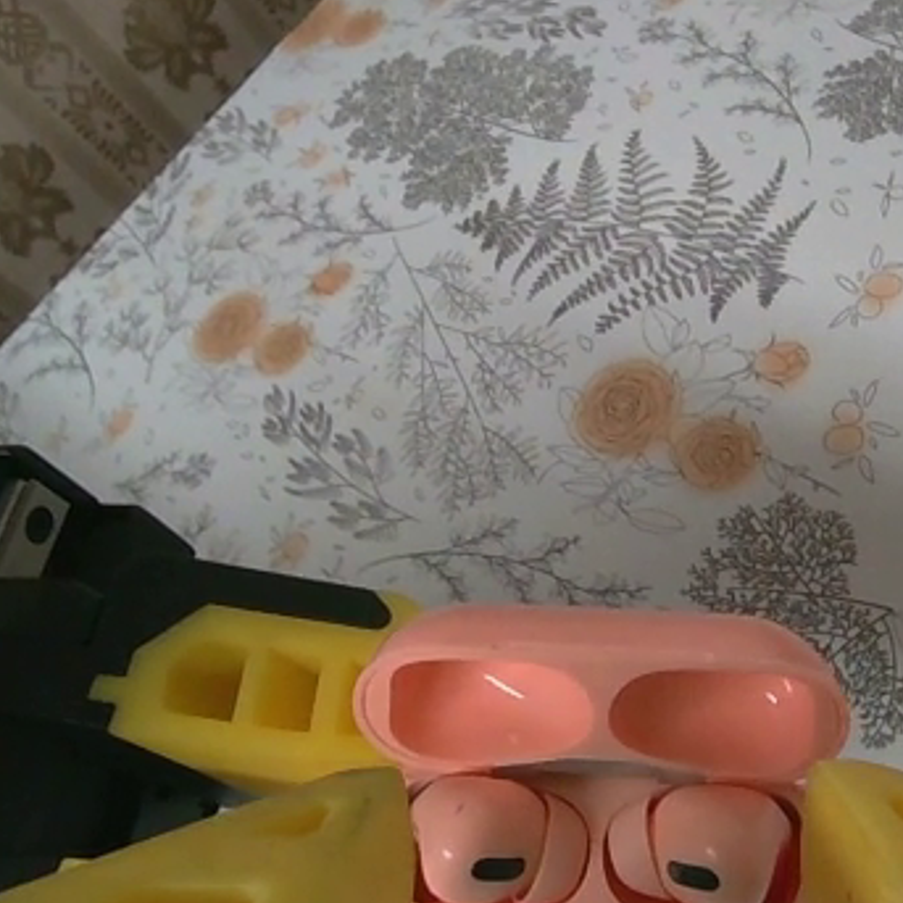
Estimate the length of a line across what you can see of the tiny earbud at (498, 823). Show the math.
True size ≈ 1.4 cm
Endpoints: (497, 776), (501, 902)
Size in pixels = √((501 − 497)² + (902 − 776)²) = 126 px
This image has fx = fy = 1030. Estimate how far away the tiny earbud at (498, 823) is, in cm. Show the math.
Distance = focal length × true size ÷ size in pixels = 1030 × 1.4 ÷ 126 = 11.4 cm
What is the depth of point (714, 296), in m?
0.381
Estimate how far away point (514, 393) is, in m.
0.393
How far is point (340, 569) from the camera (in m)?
0.381
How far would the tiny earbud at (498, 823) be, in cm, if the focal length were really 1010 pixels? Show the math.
Distance = focal length × true size ÷ size in pixels = 1010 × 1.4 ÷ 126 = 11.2 cm
